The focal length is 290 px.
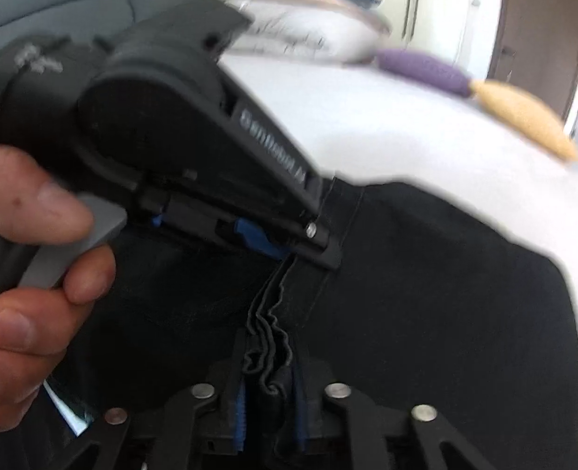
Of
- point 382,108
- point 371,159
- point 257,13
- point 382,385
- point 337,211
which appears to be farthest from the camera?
point 257,13

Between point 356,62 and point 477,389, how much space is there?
1.12 m

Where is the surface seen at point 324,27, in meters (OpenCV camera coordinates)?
(0.138, -0.726, 0.823)

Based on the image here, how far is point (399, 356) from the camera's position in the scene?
0.426 feet

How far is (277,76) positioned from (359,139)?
1.346 feet

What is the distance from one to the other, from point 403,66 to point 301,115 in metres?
0.71

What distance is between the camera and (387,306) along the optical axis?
14.7 cm

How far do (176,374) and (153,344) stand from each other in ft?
0.07

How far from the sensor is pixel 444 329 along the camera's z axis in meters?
0.14

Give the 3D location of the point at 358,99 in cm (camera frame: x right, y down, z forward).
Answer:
(15.4, -29.5, 57.1)

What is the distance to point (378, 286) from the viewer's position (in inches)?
6.07

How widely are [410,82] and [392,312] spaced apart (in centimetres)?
102.7

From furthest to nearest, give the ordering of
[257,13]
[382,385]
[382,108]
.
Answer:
1. [257,13]
2. [382,108]
3. [382,385]

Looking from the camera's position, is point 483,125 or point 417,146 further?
point 483,125

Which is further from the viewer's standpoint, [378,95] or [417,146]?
[378,95]

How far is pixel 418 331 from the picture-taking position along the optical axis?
0.452ft

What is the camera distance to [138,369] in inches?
5.03

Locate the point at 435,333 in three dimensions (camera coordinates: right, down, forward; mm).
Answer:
(80, 51, 137)

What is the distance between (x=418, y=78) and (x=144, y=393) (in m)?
1.12

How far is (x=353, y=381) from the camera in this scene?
0.12m

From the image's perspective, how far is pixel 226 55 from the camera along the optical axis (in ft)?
3.25

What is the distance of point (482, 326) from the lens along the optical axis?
0.447ft

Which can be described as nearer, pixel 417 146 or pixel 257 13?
pixel 417 146
